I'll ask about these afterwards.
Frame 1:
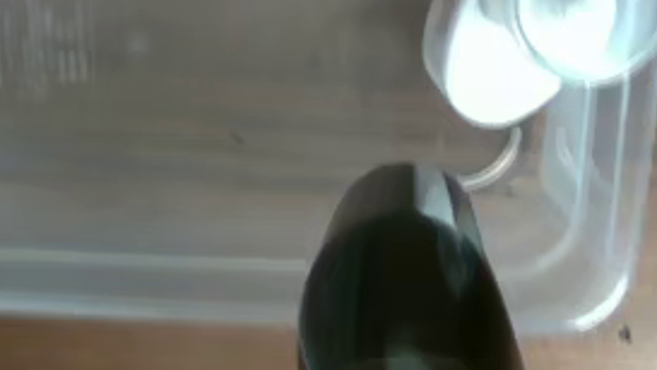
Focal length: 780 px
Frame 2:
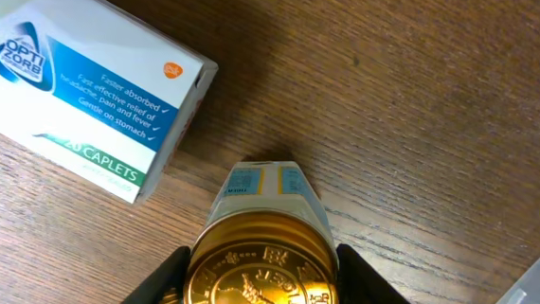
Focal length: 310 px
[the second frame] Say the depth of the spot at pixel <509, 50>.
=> 10.3 cm.
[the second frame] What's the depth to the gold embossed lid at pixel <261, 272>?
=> 7.4 cm.
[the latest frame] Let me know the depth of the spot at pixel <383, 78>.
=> 10.7 cm.
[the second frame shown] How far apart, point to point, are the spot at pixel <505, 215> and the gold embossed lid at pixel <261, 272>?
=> 10.7 cm.
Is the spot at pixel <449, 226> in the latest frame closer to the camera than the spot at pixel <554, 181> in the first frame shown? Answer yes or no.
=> Yes.
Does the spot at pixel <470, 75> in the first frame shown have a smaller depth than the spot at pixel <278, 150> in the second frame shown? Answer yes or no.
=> No.
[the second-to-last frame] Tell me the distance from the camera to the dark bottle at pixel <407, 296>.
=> 9.8 cm.
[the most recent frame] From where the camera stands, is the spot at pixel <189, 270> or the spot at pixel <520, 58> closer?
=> The spot at pixel <189, 270>.
